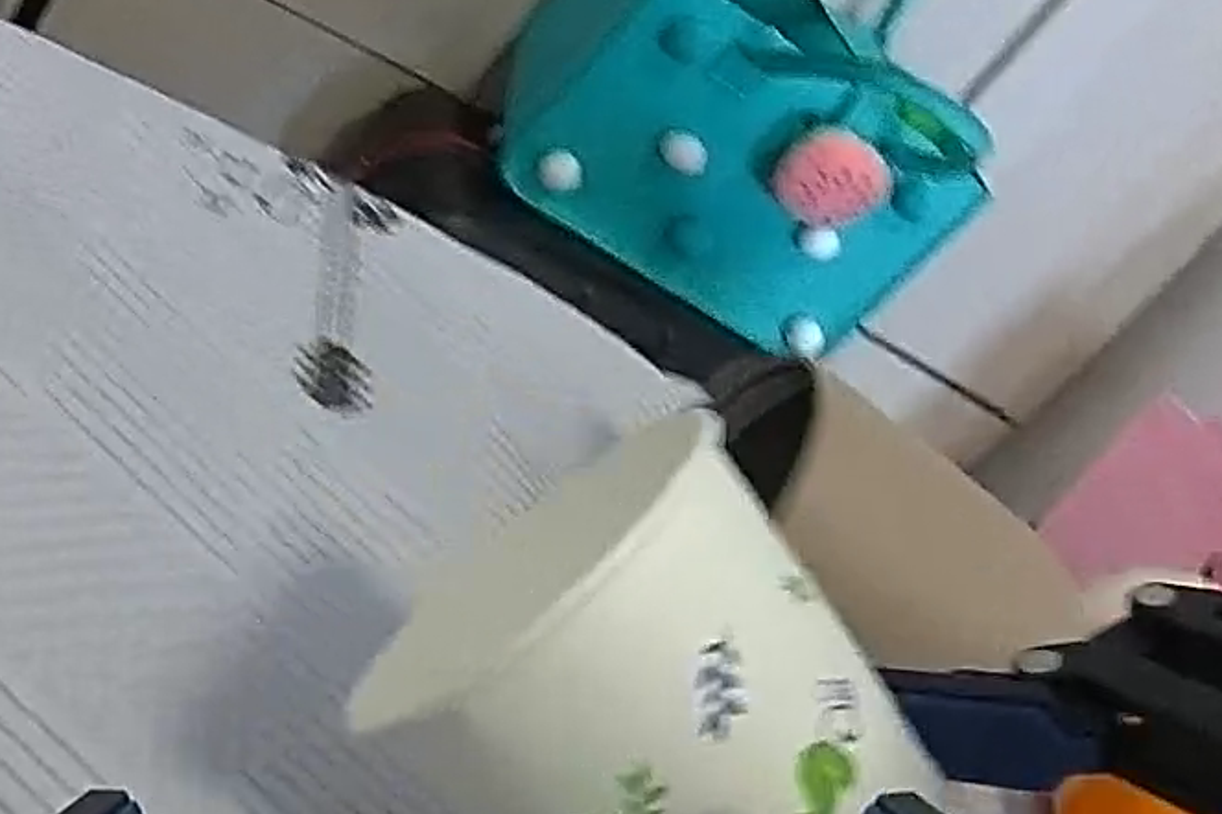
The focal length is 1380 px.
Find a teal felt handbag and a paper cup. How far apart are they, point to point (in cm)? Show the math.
Teal felt handbag: pixel (725, 133), depth: about 82.3 cm
Paper cup: pixel (622, 680), depth: about 15.2 cm
Gap across the image: about 28.0 cm
Depth gap = 82.3 - 15.2 = 67.1 cm
Straight-line distance = sqrt(gap across the image^2 + depth gap^2) = sqrt(28.0^2 + 67.1^2) = 72.7 cm
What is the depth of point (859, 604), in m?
0.29
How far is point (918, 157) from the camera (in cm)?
82.9
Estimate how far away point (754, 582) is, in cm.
16.1
